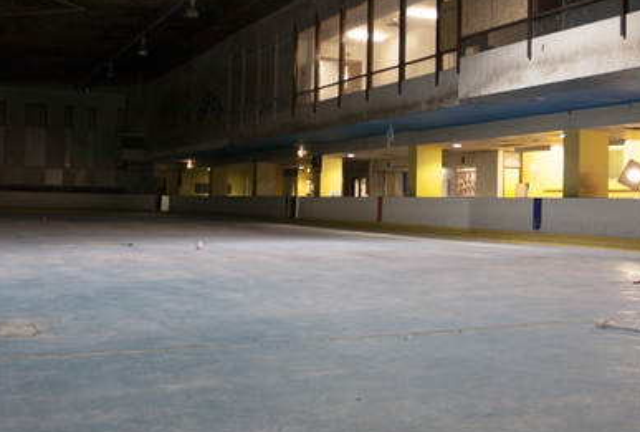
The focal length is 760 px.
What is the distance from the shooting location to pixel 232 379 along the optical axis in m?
4.38

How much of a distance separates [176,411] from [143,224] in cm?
2348

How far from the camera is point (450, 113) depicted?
19879mm

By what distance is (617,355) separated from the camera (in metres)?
5.01

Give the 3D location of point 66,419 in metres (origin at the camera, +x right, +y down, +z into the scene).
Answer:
(-1.17, 0.94, 3.63)

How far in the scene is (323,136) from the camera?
2729 centimetres

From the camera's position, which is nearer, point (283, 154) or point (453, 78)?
point (453, 78)

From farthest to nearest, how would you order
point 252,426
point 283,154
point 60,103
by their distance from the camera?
point 60,103 > point 283,154 > point 252,426

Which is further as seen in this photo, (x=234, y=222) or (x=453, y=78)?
(x=234, y=222)

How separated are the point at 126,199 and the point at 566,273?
1453 inches

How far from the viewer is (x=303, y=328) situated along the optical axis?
606 centimetres

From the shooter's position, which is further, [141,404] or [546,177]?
[546,177]

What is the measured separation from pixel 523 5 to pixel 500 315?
1033 centimetres

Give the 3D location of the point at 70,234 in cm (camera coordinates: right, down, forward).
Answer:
(-640, 44, 1990)

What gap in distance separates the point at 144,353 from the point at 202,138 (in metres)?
30.6

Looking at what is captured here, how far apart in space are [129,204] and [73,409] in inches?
1648

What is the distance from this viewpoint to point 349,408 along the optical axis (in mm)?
3800

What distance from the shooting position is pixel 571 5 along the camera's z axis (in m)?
13.9

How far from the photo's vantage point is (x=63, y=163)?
46.0 m

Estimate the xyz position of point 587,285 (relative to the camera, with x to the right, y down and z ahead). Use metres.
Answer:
(3.28, 0.85, 9.13)

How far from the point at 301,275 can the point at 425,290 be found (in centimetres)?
211

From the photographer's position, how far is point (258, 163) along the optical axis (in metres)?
35.7

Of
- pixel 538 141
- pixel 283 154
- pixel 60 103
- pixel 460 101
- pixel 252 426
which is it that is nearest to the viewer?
pixel 252 426
